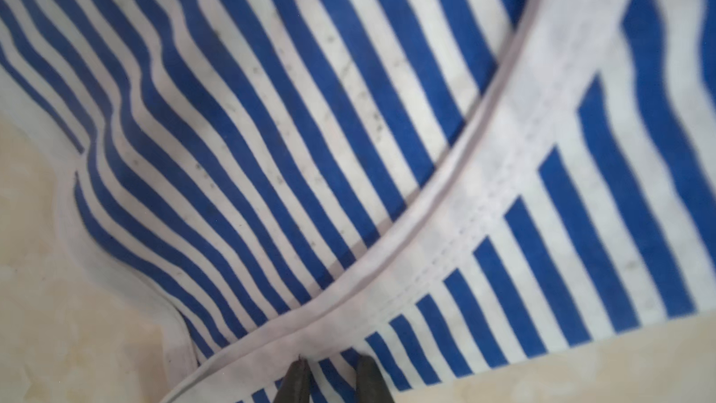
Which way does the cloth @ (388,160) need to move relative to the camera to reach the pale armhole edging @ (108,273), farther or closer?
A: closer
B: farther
B
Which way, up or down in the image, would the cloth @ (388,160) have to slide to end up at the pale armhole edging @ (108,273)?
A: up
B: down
B
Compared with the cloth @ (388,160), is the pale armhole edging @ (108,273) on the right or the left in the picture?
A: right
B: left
B
